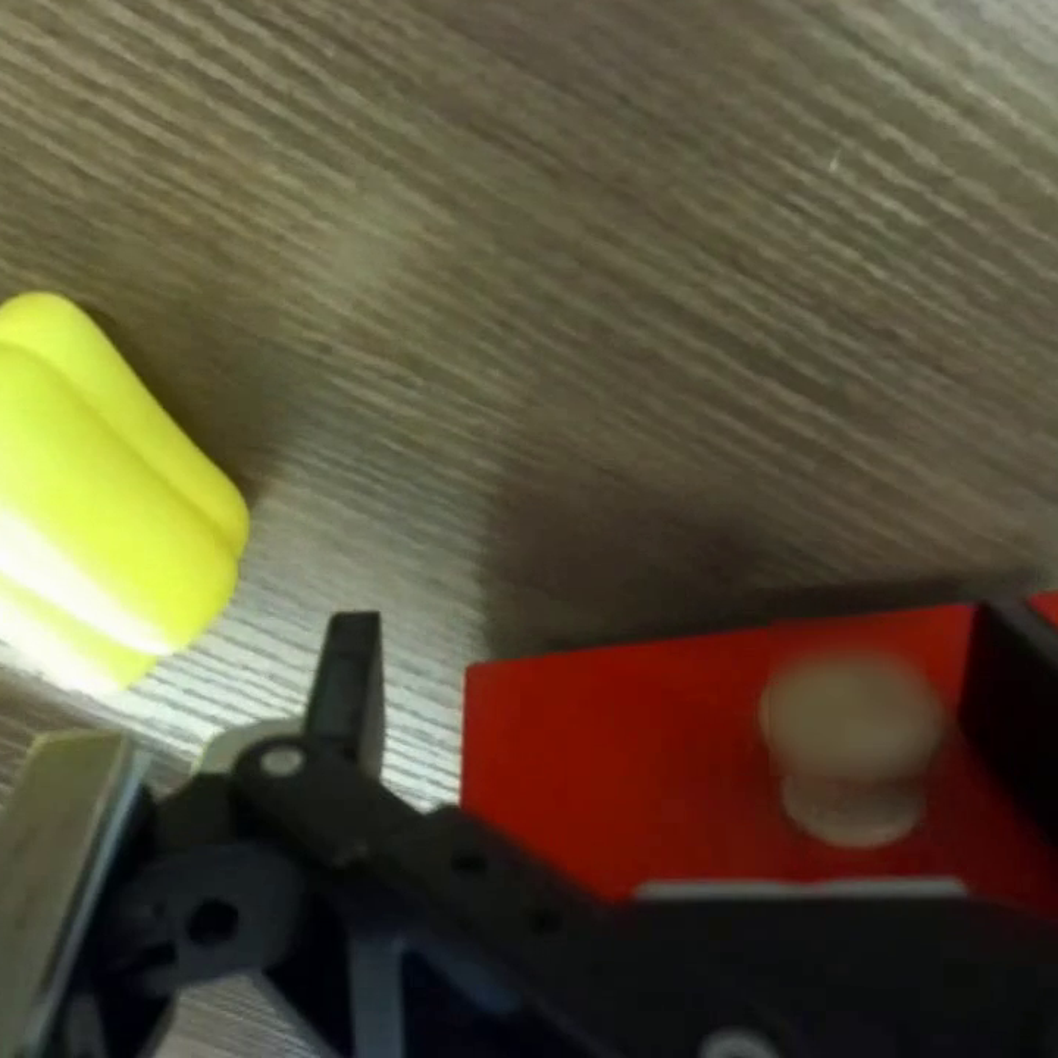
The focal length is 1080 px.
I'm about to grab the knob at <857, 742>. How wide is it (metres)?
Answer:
That'd be about 0.024 m.
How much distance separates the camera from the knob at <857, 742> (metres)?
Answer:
Estimated at 0.154 m.
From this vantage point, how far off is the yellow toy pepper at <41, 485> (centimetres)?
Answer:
Roughly 15.8 cm from the viewpoint.
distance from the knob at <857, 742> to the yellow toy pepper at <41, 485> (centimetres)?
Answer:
Just about 12.4 cm.
